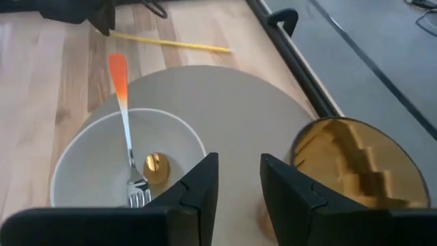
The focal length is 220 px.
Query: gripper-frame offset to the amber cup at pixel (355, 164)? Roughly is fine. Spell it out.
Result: Right by ten centimetres, down by four centimetres, forward by six centimetres.
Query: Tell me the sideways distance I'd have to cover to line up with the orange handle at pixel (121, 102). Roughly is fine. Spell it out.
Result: Left by twelve centimetres.
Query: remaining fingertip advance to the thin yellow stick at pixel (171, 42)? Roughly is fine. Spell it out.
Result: Thirty-six centimetres.
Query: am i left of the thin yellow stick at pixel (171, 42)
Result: Nope.
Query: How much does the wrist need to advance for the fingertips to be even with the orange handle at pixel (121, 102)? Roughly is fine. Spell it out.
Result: Fifteen centimetres.
